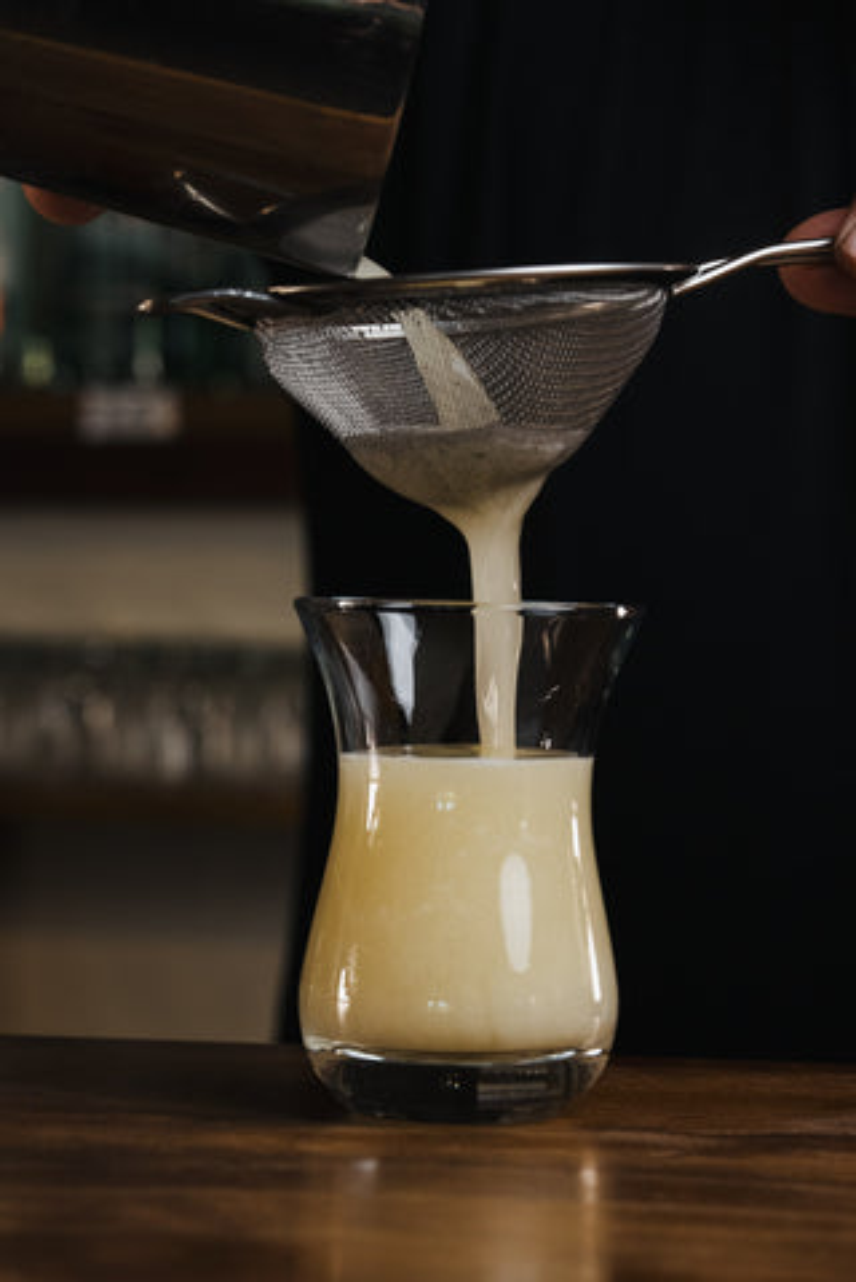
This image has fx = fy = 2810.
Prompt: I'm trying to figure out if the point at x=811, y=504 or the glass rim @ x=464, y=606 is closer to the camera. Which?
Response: The glass rim @ x=464, y=606

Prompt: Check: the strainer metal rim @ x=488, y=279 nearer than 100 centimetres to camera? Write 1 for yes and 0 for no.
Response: 1

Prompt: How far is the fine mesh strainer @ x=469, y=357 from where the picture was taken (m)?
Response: 0.639 metres

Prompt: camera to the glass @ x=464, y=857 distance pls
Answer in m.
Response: 0.576 metres

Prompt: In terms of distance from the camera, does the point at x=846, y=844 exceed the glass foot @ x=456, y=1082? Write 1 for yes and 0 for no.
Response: 1

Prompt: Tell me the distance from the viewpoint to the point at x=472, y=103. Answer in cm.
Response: 82.1 centimetres

